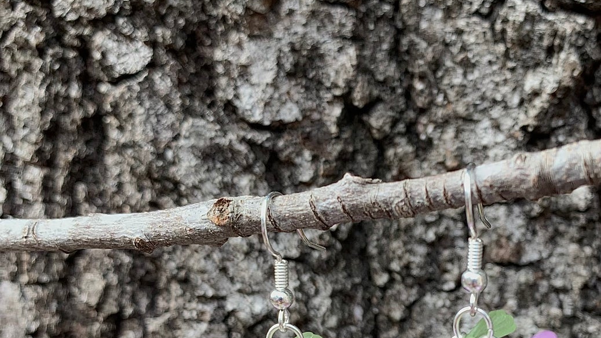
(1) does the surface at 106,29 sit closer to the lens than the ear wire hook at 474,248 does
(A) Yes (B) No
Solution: B
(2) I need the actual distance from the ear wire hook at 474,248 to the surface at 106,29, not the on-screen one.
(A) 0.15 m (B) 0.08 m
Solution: B
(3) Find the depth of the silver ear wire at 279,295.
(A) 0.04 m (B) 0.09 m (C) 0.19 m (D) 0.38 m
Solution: C
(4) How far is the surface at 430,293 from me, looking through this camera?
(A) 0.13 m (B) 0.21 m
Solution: B
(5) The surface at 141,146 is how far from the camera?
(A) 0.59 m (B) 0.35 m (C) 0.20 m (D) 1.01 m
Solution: C
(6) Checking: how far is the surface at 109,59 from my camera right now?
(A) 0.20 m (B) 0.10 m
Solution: A
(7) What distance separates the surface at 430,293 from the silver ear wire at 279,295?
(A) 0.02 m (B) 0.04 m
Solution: B
